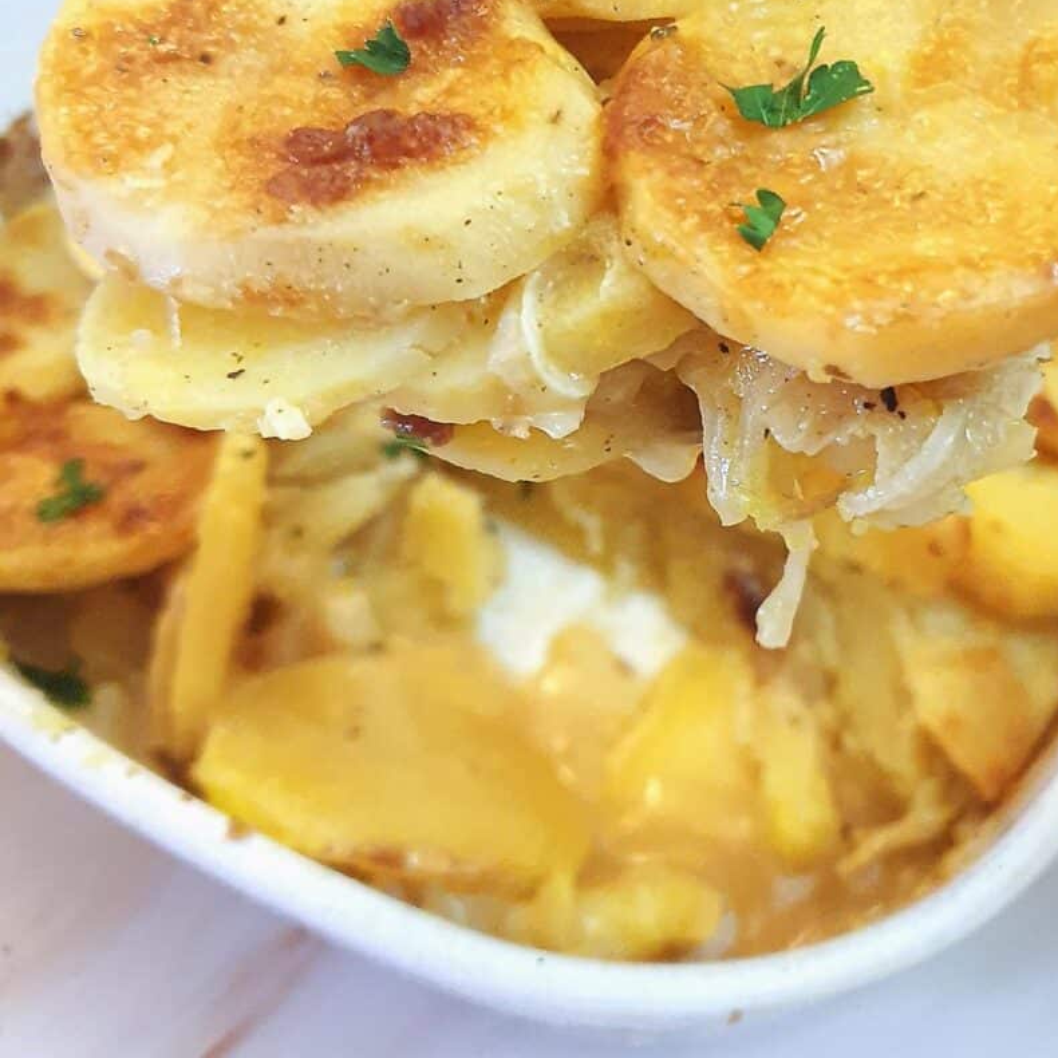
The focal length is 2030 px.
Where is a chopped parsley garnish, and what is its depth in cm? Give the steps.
Position in the image: (802, 91)
Opposite edges: (738, 111), (860, 72)
Apparent size = sqrt((860 - 738)^2 + (111 - 72)^2) = 128 px
Physical size: about 1.2 cm
Distance = focal length * physical size / apparent size = 2030 * 1.2 / 128 = 19.0 cm
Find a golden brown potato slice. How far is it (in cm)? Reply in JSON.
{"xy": [936, 150], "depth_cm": 18.8}
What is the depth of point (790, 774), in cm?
25.5
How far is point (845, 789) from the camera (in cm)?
25.7
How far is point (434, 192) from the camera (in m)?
0.183
